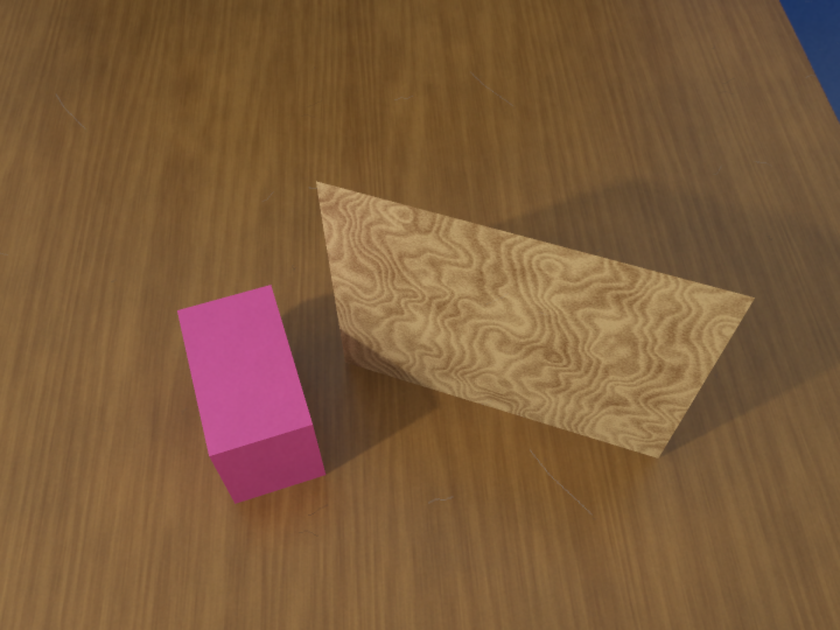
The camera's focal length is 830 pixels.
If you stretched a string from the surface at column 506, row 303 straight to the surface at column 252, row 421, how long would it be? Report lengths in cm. about 9.3 centimeters
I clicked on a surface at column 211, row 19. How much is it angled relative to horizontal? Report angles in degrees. about 0 deg
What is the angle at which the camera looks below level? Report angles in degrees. about 57 deg
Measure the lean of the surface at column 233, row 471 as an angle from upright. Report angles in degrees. about 0 deg
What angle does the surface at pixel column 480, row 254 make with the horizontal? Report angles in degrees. about 90 deg
